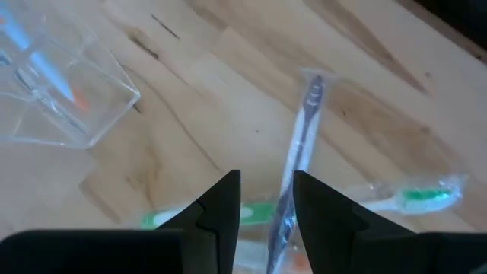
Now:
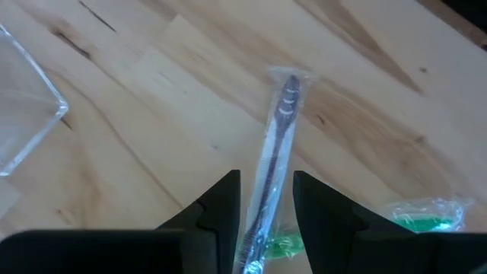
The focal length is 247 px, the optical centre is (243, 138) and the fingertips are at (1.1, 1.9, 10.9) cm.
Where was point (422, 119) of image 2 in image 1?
[428, 114]
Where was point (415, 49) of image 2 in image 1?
[421, 58]
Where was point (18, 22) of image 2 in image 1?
[104, 30]
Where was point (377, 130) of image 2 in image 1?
[389, 121]
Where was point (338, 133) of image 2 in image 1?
[357, 122]
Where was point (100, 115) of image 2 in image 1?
[165, 104]
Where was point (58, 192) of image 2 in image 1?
[128, 163]
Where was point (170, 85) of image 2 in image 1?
[222, 81]
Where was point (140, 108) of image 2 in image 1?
[197, 99]
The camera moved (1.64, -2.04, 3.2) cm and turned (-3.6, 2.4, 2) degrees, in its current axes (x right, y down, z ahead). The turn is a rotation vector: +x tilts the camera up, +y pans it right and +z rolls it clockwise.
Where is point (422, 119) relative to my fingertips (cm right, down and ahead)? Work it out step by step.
In image 1: (428, 114)
Lens distortion: small
Corrected for the turn = (428, 114) rotated by (3.6, -2.4, -2) degrees = (413, 93)
Shift in y = 93 - 119 = -26 px
Pixels from centre = 93 - 138 = -45 px
Depth = (focal length * move down - pixels from centre * move ahead) / shift = (247 * (-2.04) - (-45) * 3.2) / (-26) = (-503.88 - (-144)) / (-26) = -359.88 / (-26) = 13.8 cm
Right of the camera = (x - centre x) * depth / focal length = (422 - 243) * 13.8 / 247 = 10.0 cm
Down from the camera = (y - centre y) * depth / focal length = (119 - 138) * 13.8 / 247 = -1.1 cm
From the fingertips = (right, down, depth) - fingertips = (10.0, -1.1, 13.8) - (1.1, 1.9, 10.9) = (8.9, -3.0, 2.9) cm
Between the fingers? no
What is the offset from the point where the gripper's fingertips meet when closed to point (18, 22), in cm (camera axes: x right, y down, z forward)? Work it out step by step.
In image 1: (104, 30)
Lens distortion: small
Corrected for the turn = (104, 30) rotated by (3.6, -2.4, -2) degrees = (81, 13)
Shift in x = 81 - 18 = 63 px
Pixels from centre = 81 - 243 = -162 px
Depth = (focal length * move right - pixels from centre * move ahead) / shift = (247 * 1.64 - (-162) * 3.2) / 63 = (405.08 - (-518.4)) / 63 = 923.48 / 63 = 14.7 cm
Right of the camera = (x - centre x) * depth / focal length = (18 - 243) * 14.7 / 247 = -13.4 cm
Down from the camera = (y - centre y) * depth / focal length = (22 - 138) * 14.7 / 247 = -6.9 cm
From the fingertips = (right, down, depth) - fingertips = (-13.4, -6.9, 14.7) - (1.1, 1.9, 10.9) = (-14.5, -8.8, 3.8) cm
Between the fingers? no
